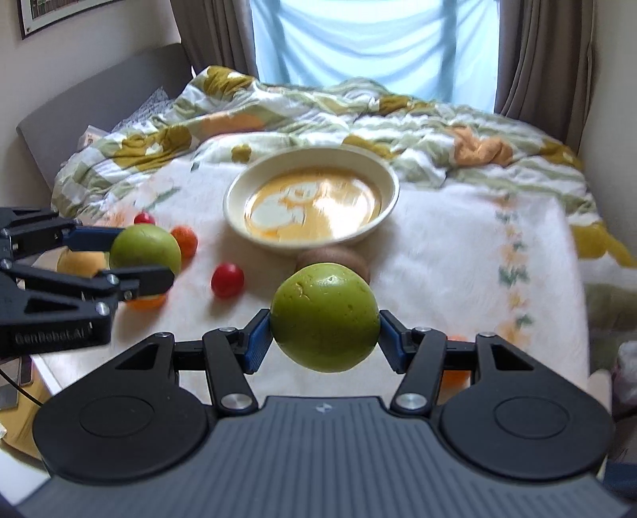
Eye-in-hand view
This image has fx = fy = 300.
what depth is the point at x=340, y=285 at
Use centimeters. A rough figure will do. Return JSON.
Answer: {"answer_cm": 12}
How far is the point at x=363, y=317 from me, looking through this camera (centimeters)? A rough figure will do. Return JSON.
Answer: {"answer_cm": 11}
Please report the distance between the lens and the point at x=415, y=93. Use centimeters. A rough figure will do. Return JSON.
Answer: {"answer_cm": 127}
